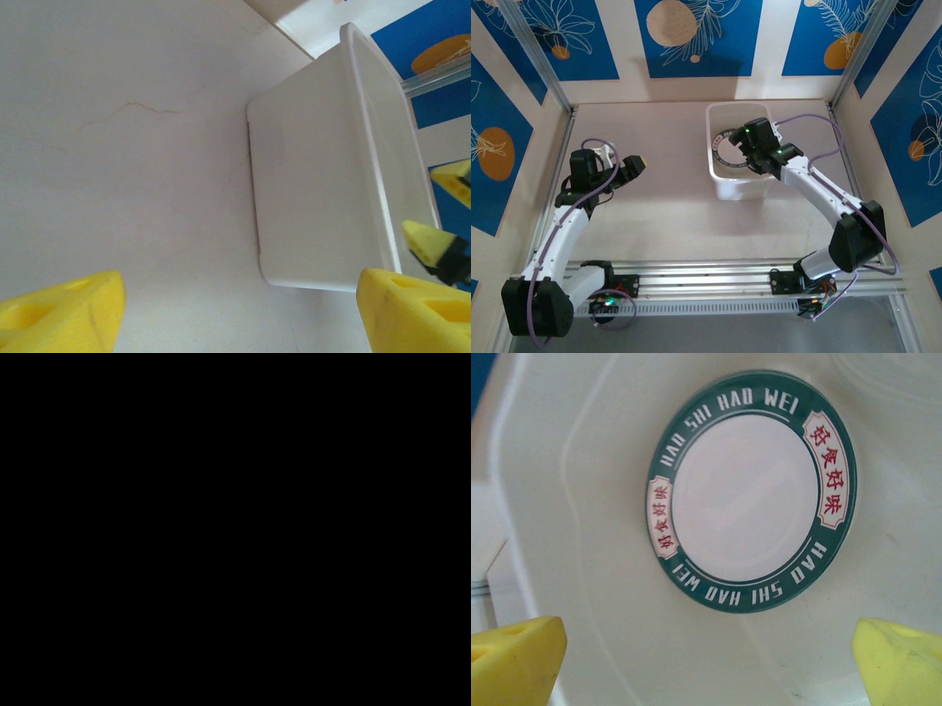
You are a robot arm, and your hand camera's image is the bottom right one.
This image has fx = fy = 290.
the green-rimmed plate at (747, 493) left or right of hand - right
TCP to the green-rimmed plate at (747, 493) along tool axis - 16.0cm
